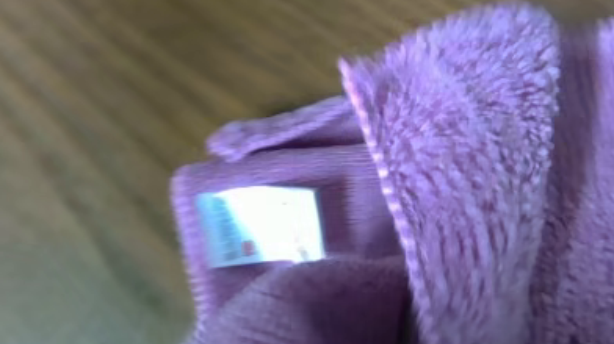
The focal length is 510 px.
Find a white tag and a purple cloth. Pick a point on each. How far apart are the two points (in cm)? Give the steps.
White tag: pixel (259, 218), depth ≈ 12.9 cm
Purple cloth: pixel (577, 182), depth ≈ 12.3 cm
Offset across the image ≈ 7.8 cm
Depth offset = 12.9 - 12.3 = 0.6 cm
Distance = sqrt(offset across the image^2 + depth offset^2) = sqrt(7.8^2 + 0.6^2) = 7.8 cm
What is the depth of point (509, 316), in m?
0.10
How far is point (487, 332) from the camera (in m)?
0.10
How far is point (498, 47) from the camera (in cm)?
12.1
